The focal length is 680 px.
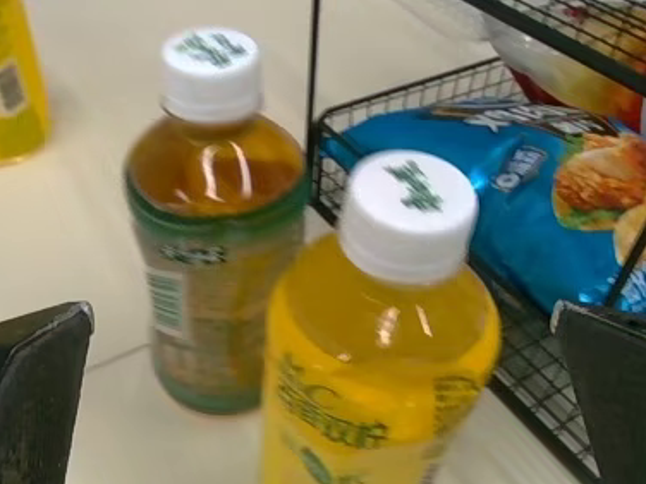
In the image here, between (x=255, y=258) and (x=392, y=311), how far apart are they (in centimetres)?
6.9

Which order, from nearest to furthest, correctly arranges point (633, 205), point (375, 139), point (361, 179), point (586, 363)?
point (586, 363) → point (361, 179) → point (633, 205) → point (375, 139)

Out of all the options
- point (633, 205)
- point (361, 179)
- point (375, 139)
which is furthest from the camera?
point (375, 139)

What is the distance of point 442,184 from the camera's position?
0.16 meters

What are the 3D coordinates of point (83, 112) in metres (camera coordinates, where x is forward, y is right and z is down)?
(0.436, -0.159, -0.086)

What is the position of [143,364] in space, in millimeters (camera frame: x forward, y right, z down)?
(296, -81, 55)

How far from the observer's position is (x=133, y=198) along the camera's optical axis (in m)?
0.21

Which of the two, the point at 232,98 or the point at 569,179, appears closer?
the point at 232,98

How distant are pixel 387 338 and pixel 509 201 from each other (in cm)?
13.7

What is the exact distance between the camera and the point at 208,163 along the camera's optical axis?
0.681ft

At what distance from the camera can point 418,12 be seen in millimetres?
575

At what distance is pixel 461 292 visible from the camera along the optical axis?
0.17 meters

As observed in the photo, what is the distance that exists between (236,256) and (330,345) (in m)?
0.06

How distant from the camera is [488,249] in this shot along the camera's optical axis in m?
0.29

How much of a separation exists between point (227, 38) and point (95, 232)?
18.8 centimetres

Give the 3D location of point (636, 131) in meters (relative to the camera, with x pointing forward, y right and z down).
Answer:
(0.340, 0.152, -0.054)

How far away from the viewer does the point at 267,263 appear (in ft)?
0.74

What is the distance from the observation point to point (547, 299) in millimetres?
259

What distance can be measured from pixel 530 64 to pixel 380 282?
0.780 feet

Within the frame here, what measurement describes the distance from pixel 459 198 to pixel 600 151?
162 mm

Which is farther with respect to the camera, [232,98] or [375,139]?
[375,139]

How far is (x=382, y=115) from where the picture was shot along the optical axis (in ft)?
1.12
